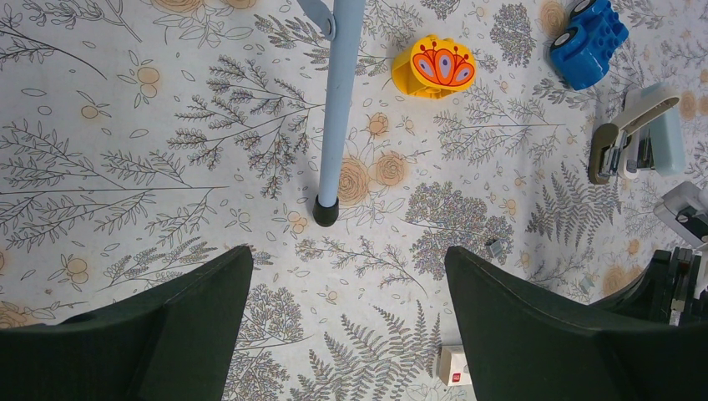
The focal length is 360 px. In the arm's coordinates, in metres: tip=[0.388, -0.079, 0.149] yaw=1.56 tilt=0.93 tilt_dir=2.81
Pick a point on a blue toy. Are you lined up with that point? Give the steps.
Blue toy: at (584, 48)
Going straight down, the gripper lands at: (282, 226)
Offset right in the image ≈ 0.284 m
Offset up in the image ≈ 0.169 m
Image right, in the arm's axes = (cos(yaw), sin(yaw)) = (cos(1.56), sin(1.56)) = (0.011, 1.000)
Image up, in the arm's axes = (-sin(yaw), cos(yaw)) = (-1.000, 0.011)
Move = offset right · image right + offset up · image up = 0.284 · (0.011, 1.000) + 0.169 · (-1.000, 0.011) = (-0.166, 0.286) m
Goal = tip + move = (0.388, -0.079) + (-0.166, 0.286) = (0.222, 0.207) m
Length of the move = √((-0.166)² + 0.286²) = 0.331 m
Lined up (within 0.02 m)? 0.331 ≥ 0.02, so no
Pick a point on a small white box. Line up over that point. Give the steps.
Small white box: at (453, 371)
Going straight down, the gripper lands at: (282, 226)
Offset right in the image ≈ 0.152 m
Offset up in the image ≈ -0.134 m
Image right, in the arm's axes = (cos(yaw), sin(yaw)) = (cos(1.56), sin(1.56)) = (0.011, 1.000)
Image up, in the arm's axes = (-sin(yaw), cos(yaw)) = (-1.000, 0.011)
Move = offset right · image right + offset up · image up = 0.152 · (0.011, 1.000) + (-0.134) · (-1.000, 0.011) = (0.136, 0.151) m
Goal = tip + move = (0.388, -0.079) + (0.136, 0.151) = (0.524, 0.072) m
Length of the move = √(0.136² + 0.151²) = 0.203 m
Lined up before the move (within 0.02 m)? 0.203 ≥ 0.02, so no
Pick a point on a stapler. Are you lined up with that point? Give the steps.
Stapler: at (625, 152)
Going straight down, the gripper lands at: (282, 226)
Offset right in the image ≈ 0.383 m
Offset up in the image ≈ 0.075 m
Image right, in the arm's axes = (cos(yaw), sin(yaw)) = (cos(1.56), sin(1.56)) = (0.011, 1.000)
Image up, in the arm's axes = (-sin(yaw), cos(yaw)) = (-1.000, 0.011)
Move = offset right · image right + offset up · image up = 0.383 · (0.011, 1.000) + 0.075 · (-1.000, 0.011) = (-0.071, 0.384) m
Goal = tip + move = (0.388, -0.079) + (-0.071, 0.384) = (0.317, 0.305) m
Length of the move = √((-0.071)² + 0.384²) = 0.391 m
Lined up (within 0.02 m)? 0.391 ≥ 0.02, so no
